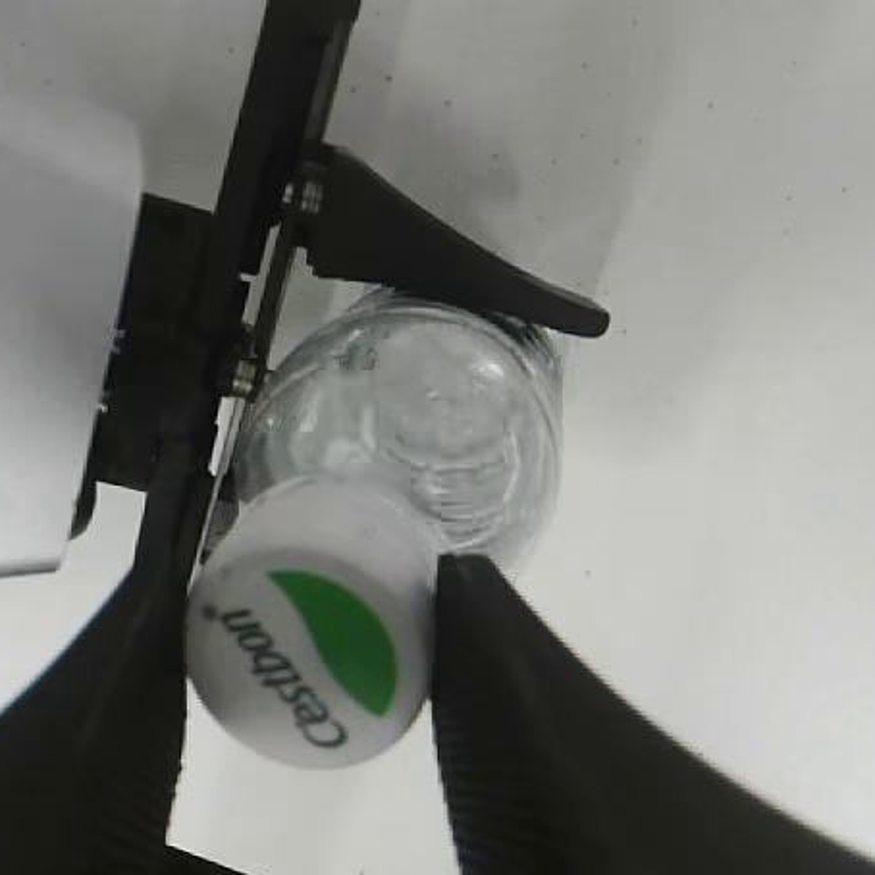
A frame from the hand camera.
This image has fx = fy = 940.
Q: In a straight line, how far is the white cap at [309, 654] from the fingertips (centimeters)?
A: 0.7 cm.
